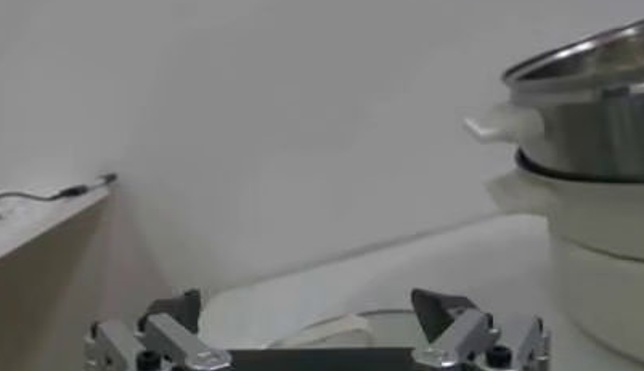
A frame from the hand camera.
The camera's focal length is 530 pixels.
the surface at x=360, y=330 distance from lens: 0.440 m
the surface at x=578, y=317 distance from lens: 0.438 m
the surface at x=188, y=257 distance from lens: 0.788 m
the surface at x=374, y=326 distance from lens: 0.558 m
the surface at x=232, y=238 distance from lens: 0.780 m
